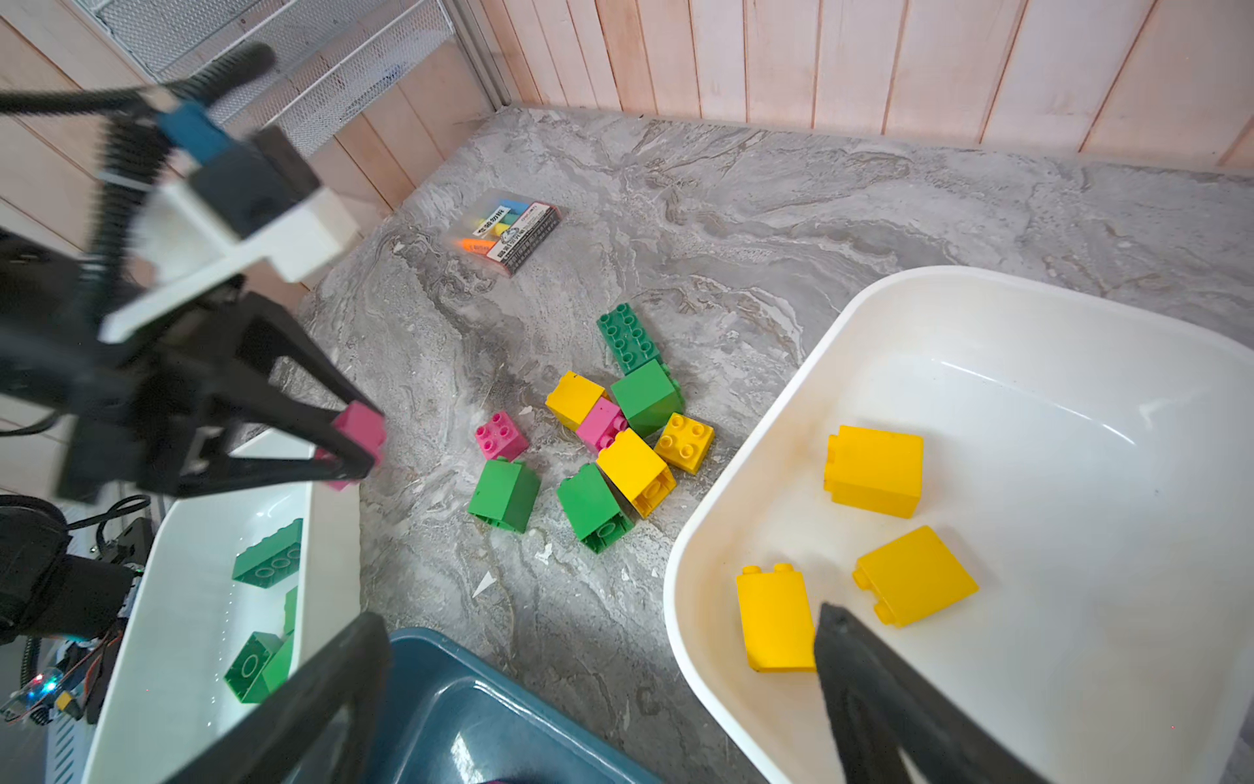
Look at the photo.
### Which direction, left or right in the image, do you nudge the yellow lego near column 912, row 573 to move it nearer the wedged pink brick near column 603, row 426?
left

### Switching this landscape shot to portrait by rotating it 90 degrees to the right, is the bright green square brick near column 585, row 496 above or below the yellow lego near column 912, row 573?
above

